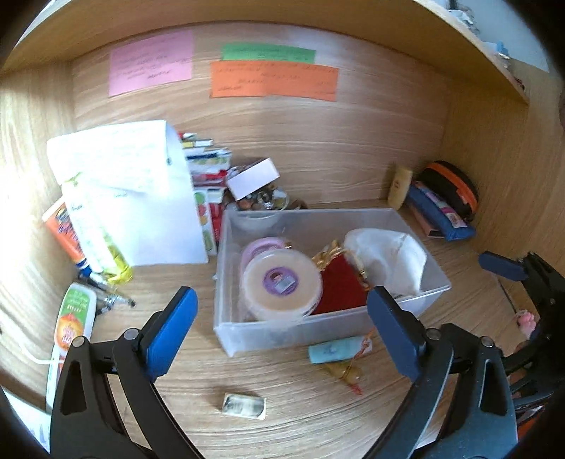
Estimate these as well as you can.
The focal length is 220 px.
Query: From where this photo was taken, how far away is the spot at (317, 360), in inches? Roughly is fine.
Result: About 8 in.
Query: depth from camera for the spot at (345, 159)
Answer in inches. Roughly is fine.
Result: About 16 in from the camera.
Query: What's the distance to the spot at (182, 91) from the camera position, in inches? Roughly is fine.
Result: The depth is 10 in.
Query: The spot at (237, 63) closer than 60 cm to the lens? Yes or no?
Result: yes
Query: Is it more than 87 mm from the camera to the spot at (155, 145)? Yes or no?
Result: yes
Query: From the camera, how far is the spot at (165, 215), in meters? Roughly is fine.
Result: 0.24 m, roughly.
